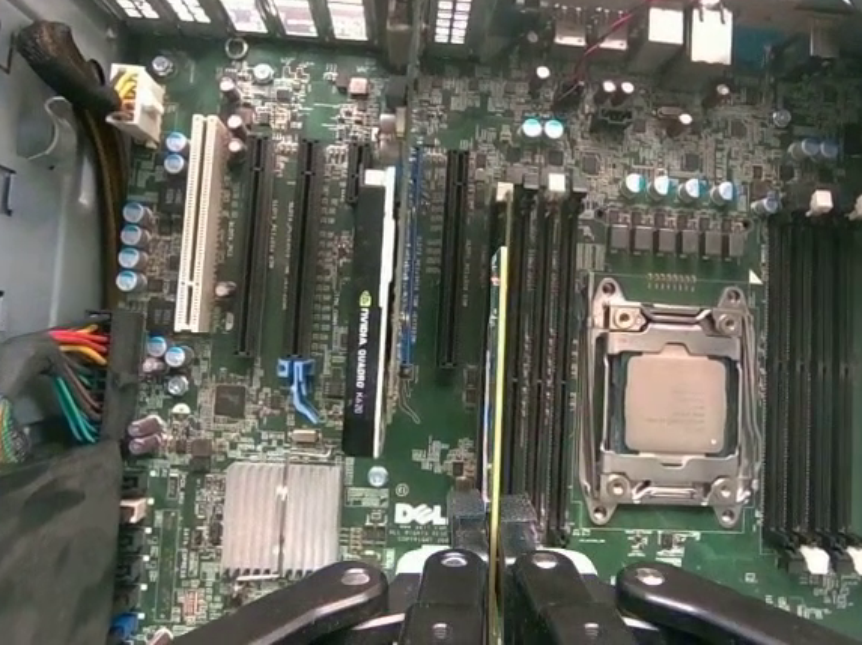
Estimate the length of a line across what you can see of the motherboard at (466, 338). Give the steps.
Physical size ≈ 25.9 cm
Endpoints: (149, 340), (769, 337)
Size in the image = √((769 − 149)² + (340 − 337)²) = 620 px
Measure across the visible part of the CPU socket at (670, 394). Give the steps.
Physical size ≈ 8.3 cm
Endpoints: (668, 504), (673, 306)
Size in the image = √((673 − 668)² + (504 − 306)²) = 198 px
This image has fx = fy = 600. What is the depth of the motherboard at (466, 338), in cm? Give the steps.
Distance from the camera = focal length × physical size ÷ size in the image = 600 × 25.9 ÷ 620 = 25.1 cm
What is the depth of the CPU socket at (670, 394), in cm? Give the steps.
Distance from the camera = focal length × physical size ÷ size in the image = 600 × 8.3 ÷ 198 = 25.2 cm
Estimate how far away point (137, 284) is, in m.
0.233
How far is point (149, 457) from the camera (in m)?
0.238
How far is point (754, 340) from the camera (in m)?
0.259
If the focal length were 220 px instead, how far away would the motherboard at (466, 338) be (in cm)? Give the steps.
Distance from the camera = focal length × physical size ÷ size in the image = 220 × 25.9 ÷ 620 = 9.2 cm
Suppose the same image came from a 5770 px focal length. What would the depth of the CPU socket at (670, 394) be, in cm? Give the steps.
Distance from the camera = focal length × physical size ÷ size in the image = 5770 × 8.3 ÷ 198 = 241.9 cm
